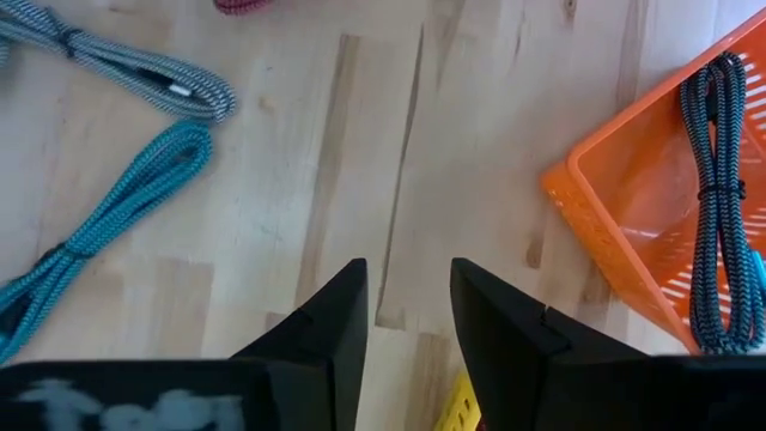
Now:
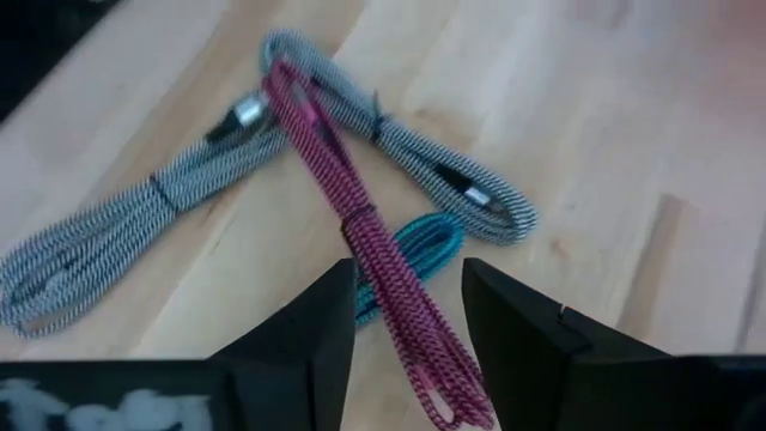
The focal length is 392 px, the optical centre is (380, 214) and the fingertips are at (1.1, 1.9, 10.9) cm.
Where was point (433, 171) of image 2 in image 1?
[136, 77]
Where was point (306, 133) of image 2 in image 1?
out of view
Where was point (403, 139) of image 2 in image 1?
[99, 51]
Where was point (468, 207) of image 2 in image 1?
[175, 101]
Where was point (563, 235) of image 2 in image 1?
[266, 93]
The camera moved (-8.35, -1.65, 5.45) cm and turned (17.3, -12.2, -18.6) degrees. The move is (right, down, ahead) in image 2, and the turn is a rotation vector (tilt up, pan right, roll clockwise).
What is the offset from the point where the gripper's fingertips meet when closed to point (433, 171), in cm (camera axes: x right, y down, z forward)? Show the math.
In image 1: (136, 77)
Lens distortion: small
Without the rotation = (136, 77) rotated by (-17.3, 12.2, 18.6) degrees = (280, 159)
Shift in x = 280 − 433 = -153 px
Pixels from centre = 280 − 380 = -100 px
Depth = (focal length × move right − pixels from centre × move ahead) / shift = (392 × (-8.35) − (-100) × 5.45) / (-153) = (-3273.2 − (-545)) / (-153) = -2728.2 / (-153) = 17.8 cm
Right of the camera = (x − centre x) × depth / focal length = (433 − 380) × 17.8 / 392 = 2.4 cm
Down from the camera = (y − centre y) × depth / focal length = (171 − 214) × 17.8 / 392 = -2.0 cm
From the fingertips = (right, down, depth) − fingertips = (2.4, -2.0, 17.8) − (1.1, 1.9, 10.9) = (1.3, -3.9, 6.9) cm
Between the fingers? no
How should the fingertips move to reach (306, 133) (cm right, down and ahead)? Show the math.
In image 1: out of view, so can't triangulate
Depth by eye ≈ 16.0 cm
Right of the camera = (x − centre x) × depth / focal length = (306 − 380) × 16.0 / 392 = -3.0 cm
Down from the camera = (y − centre y) × depth / focal length = (133 − 214) × 16.0 / 392 = -3.3 cm
From the fingertips = (right, down, depth) − fingertips = (-3.0, -3.3, 16.0) − (1.1, 1.9, 10.9) = (-4.1, -5.2, 5.1) cm
Between the fingers? no
